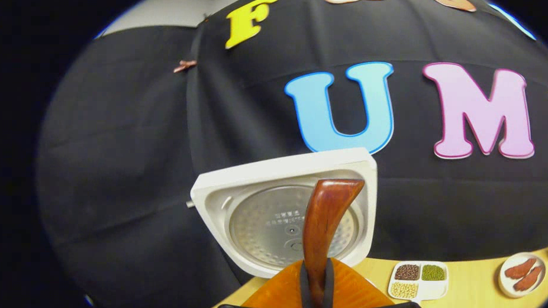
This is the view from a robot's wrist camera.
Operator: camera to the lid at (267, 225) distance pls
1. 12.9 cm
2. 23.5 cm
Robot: 2
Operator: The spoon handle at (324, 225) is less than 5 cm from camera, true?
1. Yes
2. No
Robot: 2
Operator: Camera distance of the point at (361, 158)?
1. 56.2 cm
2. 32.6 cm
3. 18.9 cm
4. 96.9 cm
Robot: 3
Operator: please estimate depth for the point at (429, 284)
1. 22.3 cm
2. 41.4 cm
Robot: 1
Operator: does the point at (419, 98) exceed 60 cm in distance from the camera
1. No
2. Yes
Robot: 1
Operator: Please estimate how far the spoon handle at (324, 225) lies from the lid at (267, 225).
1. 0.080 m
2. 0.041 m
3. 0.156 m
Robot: 3
